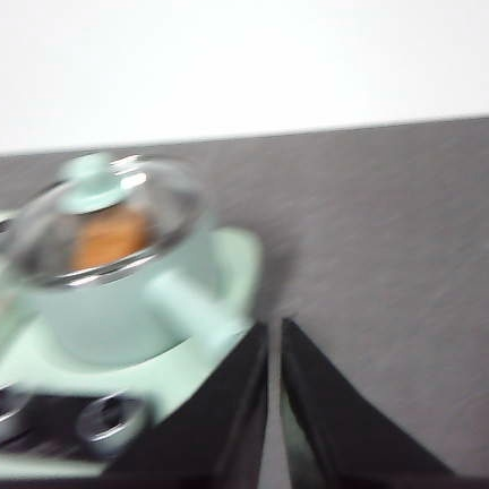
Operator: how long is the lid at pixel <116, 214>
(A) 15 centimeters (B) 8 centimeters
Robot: (A) 15 centimeters
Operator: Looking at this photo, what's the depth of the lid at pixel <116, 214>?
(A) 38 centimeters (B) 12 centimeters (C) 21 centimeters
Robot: (A) 38 centimeters
